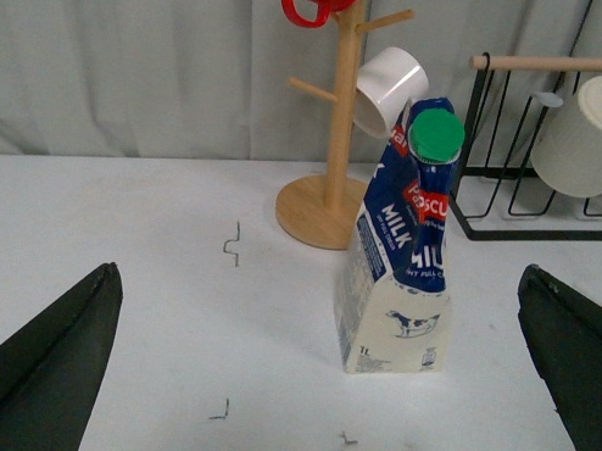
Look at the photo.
(1) Turned upside down by a half turn, would the image show the green cap located at <435, 134> in its left half? Return JSON.
Solution: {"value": "yes"}
(2) Which direction in the picture, right or left, would the green cap located at <435, 134> travel if it were pushed directly toward the gripper? Return JSON.
Solution: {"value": "left"}
